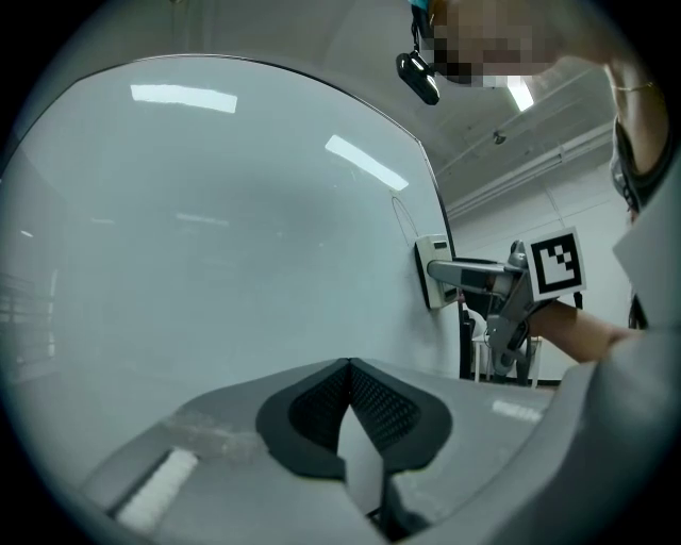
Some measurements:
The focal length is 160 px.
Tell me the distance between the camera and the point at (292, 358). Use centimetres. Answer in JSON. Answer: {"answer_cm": 11.5}
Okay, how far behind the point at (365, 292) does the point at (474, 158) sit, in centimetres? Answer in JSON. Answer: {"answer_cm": 166.7}
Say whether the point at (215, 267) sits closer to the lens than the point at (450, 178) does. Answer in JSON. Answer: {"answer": true}
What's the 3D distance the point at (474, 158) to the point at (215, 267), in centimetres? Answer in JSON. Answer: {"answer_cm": 339.7}
